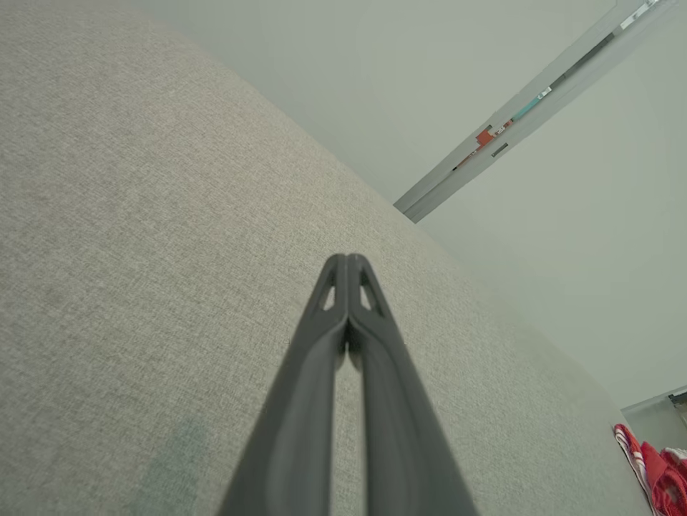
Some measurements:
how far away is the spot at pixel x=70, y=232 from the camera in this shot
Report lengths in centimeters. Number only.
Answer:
16.3
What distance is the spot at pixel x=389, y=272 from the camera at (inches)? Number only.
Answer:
12.9
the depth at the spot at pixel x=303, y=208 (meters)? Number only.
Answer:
0.299
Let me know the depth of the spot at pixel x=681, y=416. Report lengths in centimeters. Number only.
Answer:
340.0
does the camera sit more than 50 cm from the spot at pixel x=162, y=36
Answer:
No.
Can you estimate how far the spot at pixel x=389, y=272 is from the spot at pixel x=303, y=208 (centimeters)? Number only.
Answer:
9.9
